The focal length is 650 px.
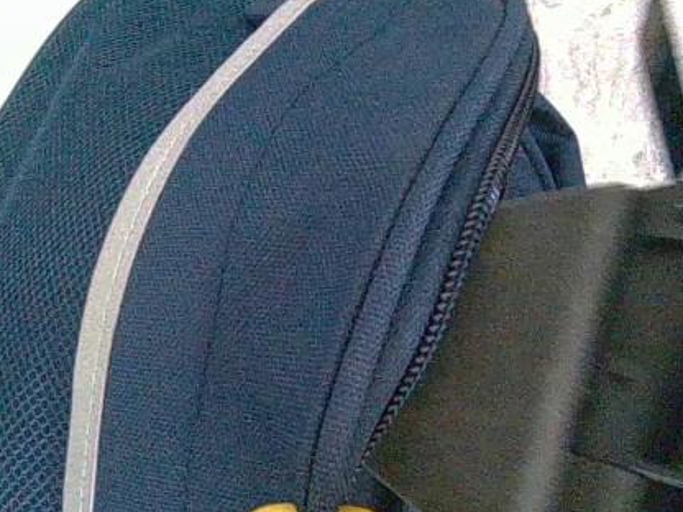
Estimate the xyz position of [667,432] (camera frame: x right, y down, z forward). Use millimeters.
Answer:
(48, 26, 95)

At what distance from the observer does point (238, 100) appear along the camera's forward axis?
13.9 centimetres

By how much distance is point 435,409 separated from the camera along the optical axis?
0.102 m

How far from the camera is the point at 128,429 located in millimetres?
122

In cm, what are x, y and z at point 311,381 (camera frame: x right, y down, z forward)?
(-0.5, 2.0, 10.4)

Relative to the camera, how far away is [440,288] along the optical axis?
0.336 ft

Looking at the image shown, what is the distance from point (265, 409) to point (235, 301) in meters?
0.022

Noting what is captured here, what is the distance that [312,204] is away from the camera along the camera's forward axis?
11.7 centimetres

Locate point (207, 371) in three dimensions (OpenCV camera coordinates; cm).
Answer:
(-2.5, 2.2, 12.0)

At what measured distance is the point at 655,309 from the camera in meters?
0.099

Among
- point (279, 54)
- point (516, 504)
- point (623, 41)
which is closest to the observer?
point (516, 504)

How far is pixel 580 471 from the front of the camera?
0.315ft

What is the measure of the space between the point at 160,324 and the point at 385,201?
0.052 metres

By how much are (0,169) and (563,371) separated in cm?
15.8

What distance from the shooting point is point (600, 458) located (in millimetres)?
96

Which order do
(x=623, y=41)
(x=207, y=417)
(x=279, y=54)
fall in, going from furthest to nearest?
(x=623, y=41), (x=279, y=54), (x=207, y=417)

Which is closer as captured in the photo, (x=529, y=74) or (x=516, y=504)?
(x=516, y=504)

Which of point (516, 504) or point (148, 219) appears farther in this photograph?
point (148, 219)

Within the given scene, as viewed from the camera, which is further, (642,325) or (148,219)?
(148,219)

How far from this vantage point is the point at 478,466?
0.096 meters

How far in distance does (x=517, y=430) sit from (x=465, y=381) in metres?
0.011

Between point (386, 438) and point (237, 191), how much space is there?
0.056 metres

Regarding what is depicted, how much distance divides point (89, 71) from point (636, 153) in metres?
0.273
